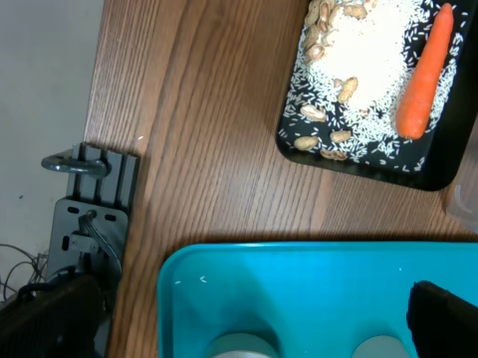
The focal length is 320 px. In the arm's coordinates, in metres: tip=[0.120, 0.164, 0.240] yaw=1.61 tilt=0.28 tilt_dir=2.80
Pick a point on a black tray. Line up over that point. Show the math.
Black tray: at (441, 144)
Where the gripper would land: (230, 165)
Error right in the picture ≈ 0.222 m
Error up in the picture ≈ 0.024 m
Picture right, in the arm's axes = (cos(yaw), sin(yaw)) = (cos(1.61), sin(1.61)) = (-0.039, 0.999)
Picture up, in the arm's axes = (-sin(yaw), cos(yaw)) = (-0.999, -0.039)
Move = error right · picture right + error up · picture up = 0.222 · (-0.039, 0.999) + 0.024 · (-0.999, -0.039) = (-0.033, 0.221) m
New position = tip + move = (0.120, 0.164) + (-0.033, 0.221) = (0.087, 0.385) m
Length of the move = √((-0.033)² + 0.221²) = 0.223 m
Lined up before moving (within 0.02 m)? 0.223 ≥ 0.02, so no
